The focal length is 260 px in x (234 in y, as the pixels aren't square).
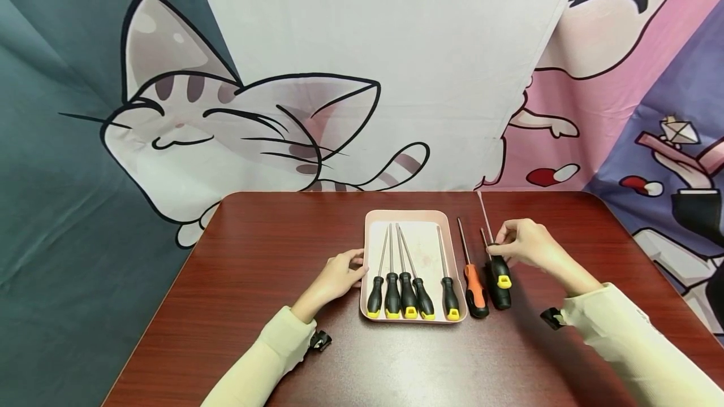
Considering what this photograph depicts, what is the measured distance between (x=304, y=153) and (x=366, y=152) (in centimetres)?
14.5

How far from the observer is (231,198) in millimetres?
746

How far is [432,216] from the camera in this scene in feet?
2.15

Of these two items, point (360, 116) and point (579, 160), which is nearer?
point (360, 116)

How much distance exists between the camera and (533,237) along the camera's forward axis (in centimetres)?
39.7

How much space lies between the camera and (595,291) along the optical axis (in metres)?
0.32

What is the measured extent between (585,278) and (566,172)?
418mm

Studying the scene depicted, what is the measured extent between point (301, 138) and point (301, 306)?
1.244ft

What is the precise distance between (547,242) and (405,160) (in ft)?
1.12

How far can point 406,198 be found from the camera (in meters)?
0.72

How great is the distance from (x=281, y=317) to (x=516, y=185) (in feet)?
2.12

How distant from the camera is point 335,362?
0.44m

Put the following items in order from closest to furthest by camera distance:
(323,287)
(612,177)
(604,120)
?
(323,287) < (604,120) < (612,177)

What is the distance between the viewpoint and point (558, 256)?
1.188ft

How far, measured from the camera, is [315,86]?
478 millimetres

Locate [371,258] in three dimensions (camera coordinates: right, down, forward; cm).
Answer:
(1.8, 13.1, 57.1)

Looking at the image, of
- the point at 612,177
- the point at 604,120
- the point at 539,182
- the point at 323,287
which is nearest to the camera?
the point at 323,287

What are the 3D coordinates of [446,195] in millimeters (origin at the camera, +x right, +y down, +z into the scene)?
(230, -27, 731)

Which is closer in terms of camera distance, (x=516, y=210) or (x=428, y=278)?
(x=428, y=278)

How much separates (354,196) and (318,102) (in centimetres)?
30.7

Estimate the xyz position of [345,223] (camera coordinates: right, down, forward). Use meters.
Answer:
(-0.047, 0.054, 0.665)

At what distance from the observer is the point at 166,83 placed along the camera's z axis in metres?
0.47

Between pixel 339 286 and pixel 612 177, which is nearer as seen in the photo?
pixel 339 286
